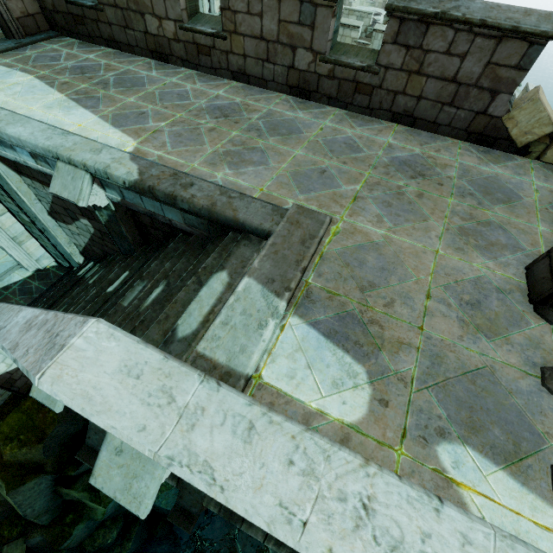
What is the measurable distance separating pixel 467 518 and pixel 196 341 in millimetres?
2296

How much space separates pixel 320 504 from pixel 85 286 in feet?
22.4

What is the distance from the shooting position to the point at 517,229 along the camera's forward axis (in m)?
3.86

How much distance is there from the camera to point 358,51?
5.23m

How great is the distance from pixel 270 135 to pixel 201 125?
1.27 metres

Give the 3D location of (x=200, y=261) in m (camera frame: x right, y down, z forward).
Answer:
(-1.08, -0.22, 3.94)

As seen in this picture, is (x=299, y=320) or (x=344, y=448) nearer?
(x=344, y=448)

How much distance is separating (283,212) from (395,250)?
1.51 meters

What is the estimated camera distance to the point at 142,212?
466 cm

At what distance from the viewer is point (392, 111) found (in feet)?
17.6

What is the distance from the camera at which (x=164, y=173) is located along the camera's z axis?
4.01 metres

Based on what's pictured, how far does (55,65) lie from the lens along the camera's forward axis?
6.20 metres

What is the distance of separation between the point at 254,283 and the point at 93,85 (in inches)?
238

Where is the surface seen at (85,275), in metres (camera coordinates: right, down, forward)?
(-4.96, -0.03, 7.16)

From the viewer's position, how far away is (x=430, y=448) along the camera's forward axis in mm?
2248

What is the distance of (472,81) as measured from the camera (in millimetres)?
4559

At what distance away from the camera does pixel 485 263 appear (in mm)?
3447

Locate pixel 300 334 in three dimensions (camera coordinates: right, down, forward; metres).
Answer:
(0.24, 0.58, 2.76)

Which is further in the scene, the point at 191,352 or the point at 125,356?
the point at 191,352

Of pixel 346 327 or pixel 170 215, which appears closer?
pixel 346 327

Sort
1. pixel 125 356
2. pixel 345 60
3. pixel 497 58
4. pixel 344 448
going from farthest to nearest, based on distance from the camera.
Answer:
pixel 345 60
pixel 497 58
pixel 125 356
pixel 344 448

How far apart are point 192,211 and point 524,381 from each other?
4136 millimetres

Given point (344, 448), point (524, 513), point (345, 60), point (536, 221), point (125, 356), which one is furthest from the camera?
point (345, 60)
